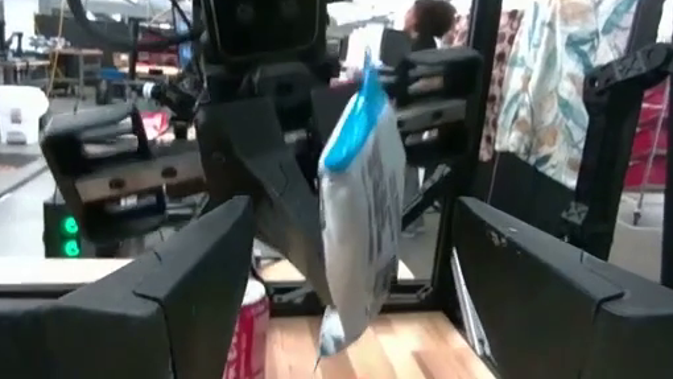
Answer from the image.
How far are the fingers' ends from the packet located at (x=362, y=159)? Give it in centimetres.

2.7

